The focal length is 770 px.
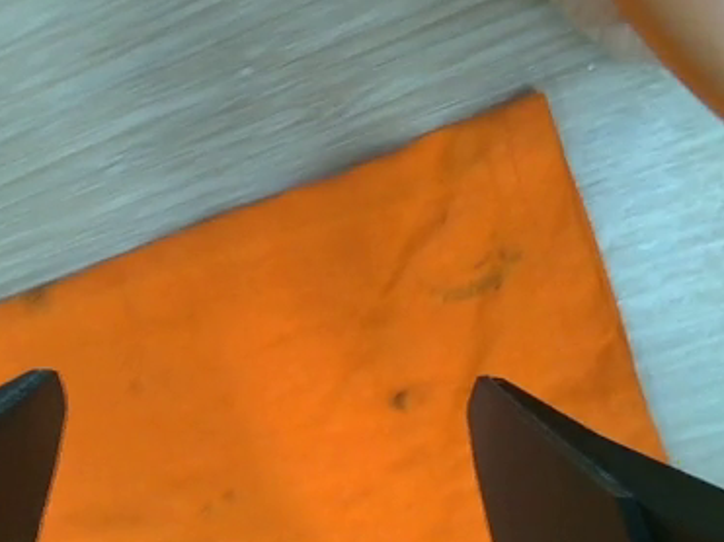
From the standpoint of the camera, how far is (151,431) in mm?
273

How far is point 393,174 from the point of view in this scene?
24.5 cm

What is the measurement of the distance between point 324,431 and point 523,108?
0.414 feet

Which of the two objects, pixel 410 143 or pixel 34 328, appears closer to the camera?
pixel 410 143

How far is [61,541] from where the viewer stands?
0.287 metres

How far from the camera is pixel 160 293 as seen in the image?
0.854ft

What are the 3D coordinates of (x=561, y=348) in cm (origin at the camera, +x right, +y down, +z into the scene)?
(6.4, 2.5, 25.6)

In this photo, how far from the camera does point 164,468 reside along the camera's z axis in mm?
277

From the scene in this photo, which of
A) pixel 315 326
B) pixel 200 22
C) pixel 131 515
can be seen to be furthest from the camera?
pixel 131 515

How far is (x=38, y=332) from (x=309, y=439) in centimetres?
10.6

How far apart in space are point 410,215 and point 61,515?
178 mm

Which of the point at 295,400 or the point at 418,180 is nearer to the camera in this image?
the point at 418,180

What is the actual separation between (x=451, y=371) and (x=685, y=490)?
0.552 feet

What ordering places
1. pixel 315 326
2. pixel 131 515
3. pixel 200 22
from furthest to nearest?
pixel 131 515
pixel 315 326
pixel 200 22

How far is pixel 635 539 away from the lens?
0.085 meters

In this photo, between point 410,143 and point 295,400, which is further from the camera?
point 295,400

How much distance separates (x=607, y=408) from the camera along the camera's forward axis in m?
0.259

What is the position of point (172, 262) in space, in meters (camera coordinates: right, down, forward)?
(-0.065, -0.003, 0.257)

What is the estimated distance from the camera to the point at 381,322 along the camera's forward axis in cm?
25.8

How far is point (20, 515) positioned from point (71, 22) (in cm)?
17.6

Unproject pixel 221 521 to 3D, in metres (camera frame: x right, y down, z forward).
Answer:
(-0.053, 0.095, 0.281)

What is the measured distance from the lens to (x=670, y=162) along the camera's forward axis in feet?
0.799

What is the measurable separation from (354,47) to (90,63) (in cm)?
8.6
